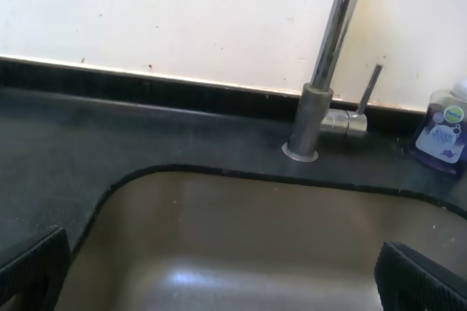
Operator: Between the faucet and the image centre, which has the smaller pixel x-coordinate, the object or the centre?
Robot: The centre.
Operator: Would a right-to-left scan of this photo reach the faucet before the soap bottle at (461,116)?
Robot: No.
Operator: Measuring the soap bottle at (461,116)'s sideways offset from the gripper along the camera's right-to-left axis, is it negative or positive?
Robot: Negative.
